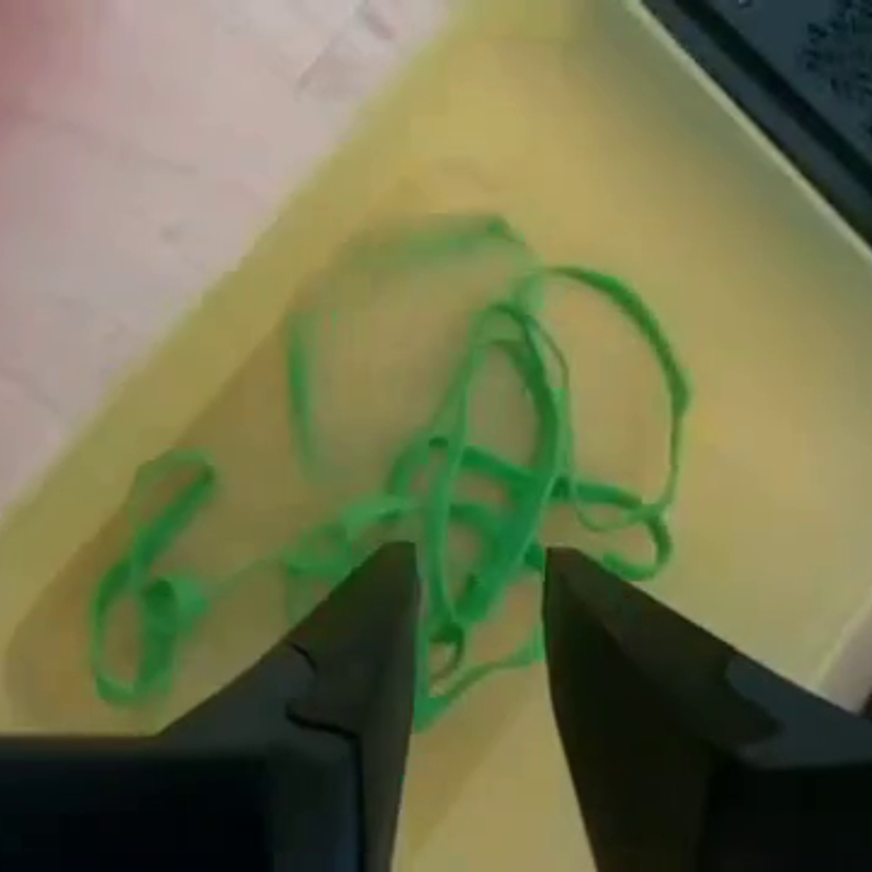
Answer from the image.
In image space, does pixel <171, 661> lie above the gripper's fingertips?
No.

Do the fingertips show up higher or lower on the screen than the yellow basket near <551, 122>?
In the camera image, the fingertips appear lower than the yellow basket near <551, 122>.

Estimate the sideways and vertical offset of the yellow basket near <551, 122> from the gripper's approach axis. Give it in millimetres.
Shift 25 mm to the right and 61 mm up.

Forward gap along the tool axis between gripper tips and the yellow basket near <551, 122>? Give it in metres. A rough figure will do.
The yellow basket near <551, 122> is 0.12 m ahead.

